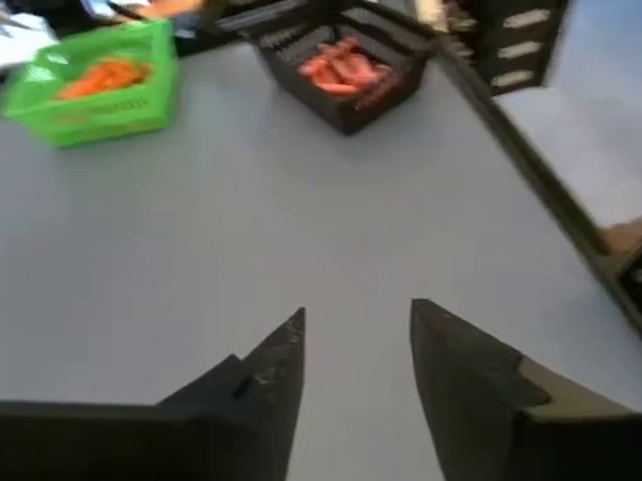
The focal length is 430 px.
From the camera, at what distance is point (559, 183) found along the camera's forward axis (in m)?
0.317

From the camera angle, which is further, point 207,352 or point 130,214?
point 130,214

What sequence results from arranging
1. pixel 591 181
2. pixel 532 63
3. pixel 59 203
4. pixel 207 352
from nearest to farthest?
1. pixel 207 352
2. pixel 59 203
3. pixel 532 63
4. pixel 591 181

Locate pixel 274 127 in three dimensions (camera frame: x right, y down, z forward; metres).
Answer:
(-0.043, -0.105, 0.402)

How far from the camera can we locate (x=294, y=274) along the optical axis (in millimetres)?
307

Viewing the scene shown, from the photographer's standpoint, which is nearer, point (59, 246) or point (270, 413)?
point (270, 413)

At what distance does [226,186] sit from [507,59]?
1.467 feet

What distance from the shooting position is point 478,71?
596 mm

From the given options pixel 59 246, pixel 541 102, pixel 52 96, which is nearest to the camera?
pixel 59 246

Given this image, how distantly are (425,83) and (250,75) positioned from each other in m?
0.181

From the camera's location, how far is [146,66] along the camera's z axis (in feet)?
1.466

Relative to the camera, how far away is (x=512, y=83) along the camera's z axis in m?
0.626

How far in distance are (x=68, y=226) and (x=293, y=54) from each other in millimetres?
270

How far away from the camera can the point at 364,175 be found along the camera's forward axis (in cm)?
35.2

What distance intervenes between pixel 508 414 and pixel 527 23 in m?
0.626

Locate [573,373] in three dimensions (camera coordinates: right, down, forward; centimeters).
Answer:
(14.1, 7.5, 24.4)

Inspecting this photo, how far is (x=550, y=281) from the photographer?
27.8cm

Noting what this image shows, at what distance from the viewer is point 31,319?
12.46 inches

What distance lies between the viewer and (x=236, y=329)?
28.9 cm

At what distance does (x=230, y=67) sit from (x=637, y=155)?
129.3 centimetres

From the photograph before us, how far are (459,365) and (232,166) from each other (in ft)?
1.100

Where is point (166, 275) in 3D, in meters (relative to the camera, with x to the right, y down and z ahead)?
(-0.117, 0.027, 0.322)

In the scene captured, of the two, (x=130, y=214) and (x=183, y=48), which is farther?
(x=183, y=48)
